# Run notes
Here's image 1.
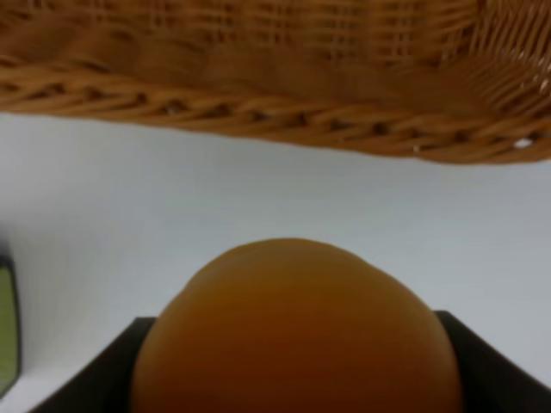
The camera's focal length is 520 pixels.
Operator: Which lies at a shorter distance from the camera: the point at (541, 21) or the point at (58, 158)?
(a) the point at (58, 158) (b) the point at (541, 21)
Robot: b
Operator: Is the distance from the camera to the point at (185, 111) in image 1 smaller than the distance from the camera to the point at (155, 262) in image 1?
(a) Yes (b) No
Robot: a
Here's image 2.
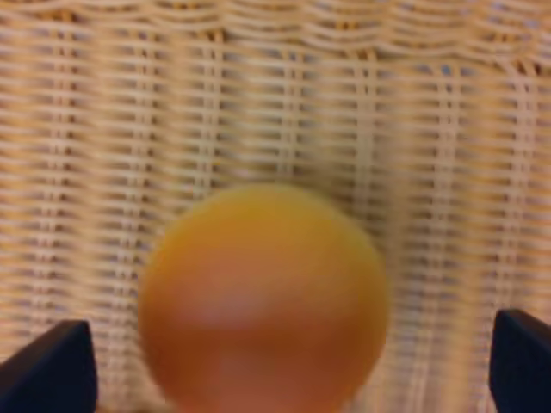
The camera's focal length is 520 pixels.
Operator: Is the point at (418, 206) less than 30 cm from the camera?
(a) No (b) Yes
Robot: b
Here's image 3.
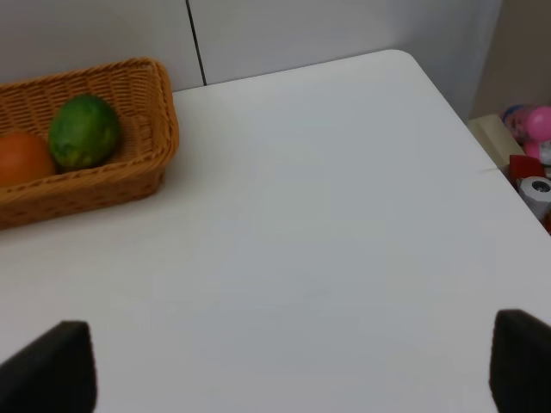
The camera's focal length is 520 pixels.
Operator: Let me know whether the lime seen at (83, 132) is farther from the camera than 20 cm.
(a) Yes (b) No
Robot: a
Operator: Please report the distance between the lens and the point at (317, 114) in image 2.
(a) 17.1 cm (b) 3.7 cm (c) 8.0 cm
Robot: a
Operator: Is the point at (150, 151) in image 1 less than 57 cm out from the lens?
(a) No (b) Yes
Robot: b
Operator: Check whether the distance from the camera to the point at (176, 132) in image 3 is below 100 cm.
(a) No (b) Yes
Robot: b
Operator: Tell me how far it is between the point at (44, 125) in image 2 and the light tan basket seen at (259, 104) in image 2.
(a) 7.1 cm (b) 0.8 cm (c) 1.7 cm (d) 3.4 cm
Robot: a
